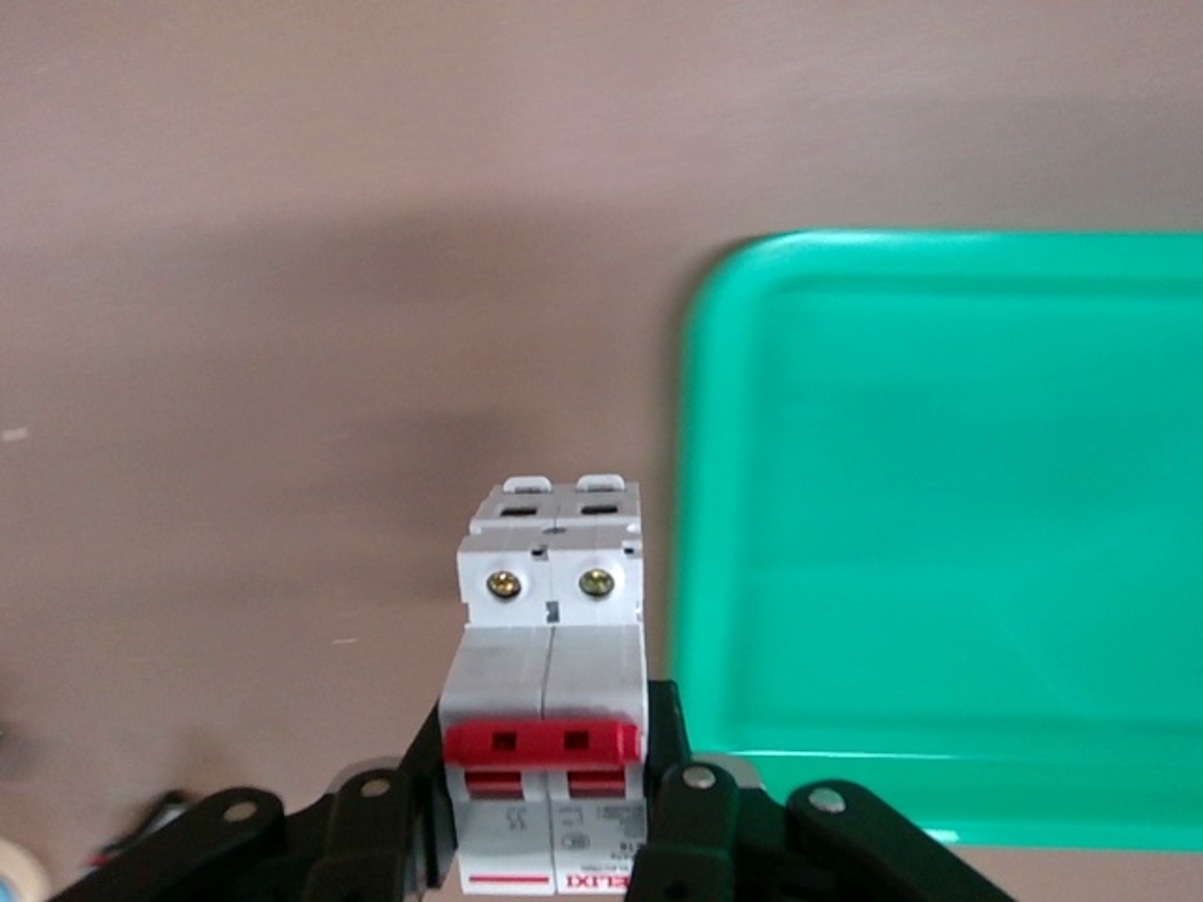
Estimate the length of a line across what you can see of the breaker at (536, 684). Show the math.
Physical size ≈ 3.5 cm
Edge pixels: (446, 684), (645, 684)
Size in the image = 645 - 446 = 199 px
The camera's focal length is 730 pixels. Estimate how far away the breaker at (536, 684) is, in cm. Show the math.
Distance = focal length × physical size / size in the image = 730 × 3.5 / 199 = 12.8 cm
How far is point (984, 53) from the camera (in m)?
0.24
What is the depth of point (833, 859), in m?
0.10
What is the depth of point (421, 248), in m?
0.27
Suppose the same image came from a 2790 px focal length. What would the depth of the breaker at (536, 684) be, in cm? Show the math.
Distance = focal length × physical size / size in the image = 2790 × 3.5 / 199 = 49.1 cm
